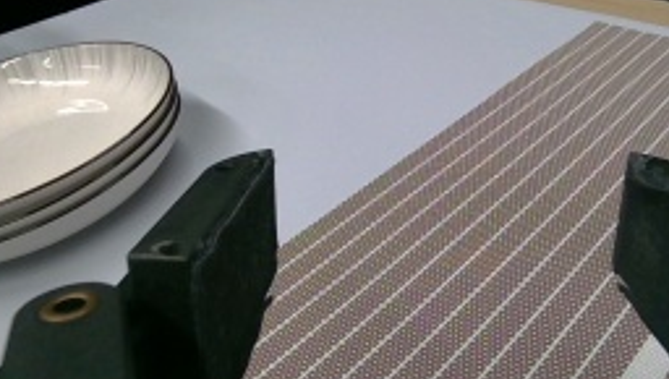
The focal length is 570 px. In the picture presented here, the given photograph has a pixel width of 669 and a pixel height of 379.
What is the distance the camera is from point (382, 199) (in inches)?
11.48

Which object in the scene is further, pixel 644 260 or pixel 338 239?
pixel 338 239

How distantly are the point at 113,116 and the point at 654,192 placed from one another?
13.89 inches

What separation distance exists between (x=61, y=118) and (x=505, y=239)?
0.299m

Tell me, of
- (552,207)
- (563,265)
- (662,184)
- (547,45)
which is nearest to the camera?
(662,184)

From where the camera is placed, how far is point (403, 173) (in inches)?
12.04

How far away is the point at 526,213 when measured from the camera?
26.4 centimetres

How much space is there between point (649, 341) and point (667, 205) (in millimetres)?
155

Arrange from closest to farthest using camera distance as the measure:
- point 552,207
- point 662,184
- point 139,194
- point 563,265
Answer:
1. point 662,184
2. point 563,265
3. point 552,207
4. point 139,194

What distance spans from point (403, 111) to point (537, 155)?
0.092 meters

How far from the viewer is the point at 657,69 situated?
1.108 ft

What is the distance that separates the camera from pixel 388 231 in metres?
0.274

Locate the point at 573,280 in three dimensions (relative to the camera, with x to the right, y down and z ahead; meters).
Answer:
(0.099, 0.038, 0.229)

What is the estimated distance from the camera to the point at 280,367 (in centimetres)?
22.8

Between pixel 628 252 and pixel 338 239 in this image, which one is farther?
pixel 338 239

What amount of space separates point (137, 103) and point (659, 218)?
34.3 centimetres

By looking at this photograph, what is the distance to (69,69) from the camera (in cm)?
39.7

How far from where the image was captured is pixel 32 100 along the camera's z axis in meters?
0.396

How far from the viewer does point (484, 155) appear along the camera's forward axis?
0.304 meters

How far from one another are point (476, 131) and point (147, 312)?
27.7 centimetres

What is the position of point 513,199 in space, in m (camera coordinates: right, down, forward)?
(0.088, 0.005, 0.273)

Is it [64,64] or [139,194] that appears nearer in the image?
[139,194]

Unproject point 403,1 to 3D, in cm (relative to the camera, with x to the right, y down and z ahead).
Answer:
(6.2, -16.8, 49.4)
